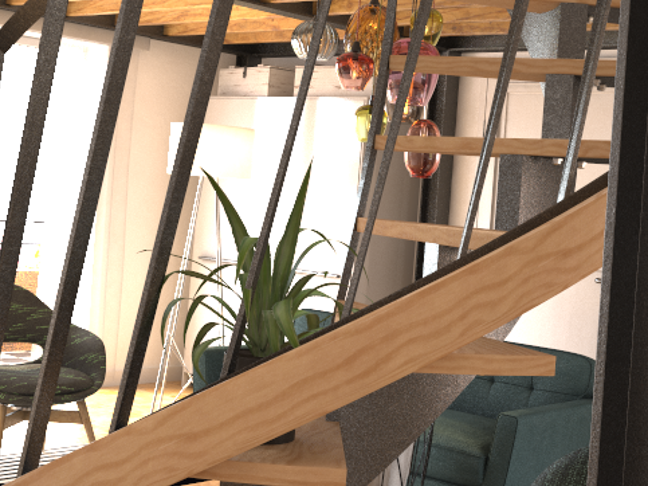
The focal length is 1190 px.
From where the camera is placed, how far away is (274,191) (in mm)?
2305

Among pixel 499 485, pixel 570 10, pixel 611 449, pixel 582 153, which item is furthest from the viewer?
pixel 499 485

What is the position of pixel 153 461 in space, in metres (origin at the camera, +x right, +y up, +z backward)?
(-0.32, -0.40, -2.30)

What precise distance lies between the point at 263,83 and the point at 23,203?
5452 mm

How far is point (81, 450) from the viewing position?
236 cm

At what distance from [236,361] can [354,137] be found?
504cm

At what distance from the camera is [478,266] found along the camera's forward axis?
7.42ft

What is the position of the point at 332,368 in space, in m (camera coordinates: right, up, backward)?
(0.02, -0.23, -2.24)

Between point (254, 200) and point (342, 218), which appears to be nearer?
point (342, 218)

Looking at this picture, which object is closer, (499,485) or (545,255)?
(545,255)

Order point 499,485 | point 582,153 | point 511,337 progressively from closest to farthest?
point 582,153, point 499,485, point 511,337

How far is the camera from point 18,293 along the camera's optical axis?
6164 mm

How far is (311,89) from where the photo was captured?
765 cm

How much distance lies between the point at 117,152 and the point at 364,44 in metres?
3.76

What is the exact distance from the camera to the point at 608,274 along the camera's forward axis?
1.26 meters

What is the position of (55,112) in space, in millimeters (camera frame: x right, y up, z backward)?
(-1697, 836, -7685)

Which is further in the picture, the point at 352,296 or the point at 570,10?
the point at 570,10

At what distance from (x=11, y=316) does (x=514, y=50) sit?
168 inches

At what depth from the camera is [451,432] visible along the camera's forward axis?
4.98 m

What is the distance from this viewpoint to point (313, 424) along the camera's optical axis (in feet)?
8.80

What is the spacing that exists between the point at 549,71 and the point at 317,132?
4521 mm

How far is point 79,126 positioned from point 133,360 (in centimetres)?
565

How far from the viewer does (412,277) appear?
25.3ft
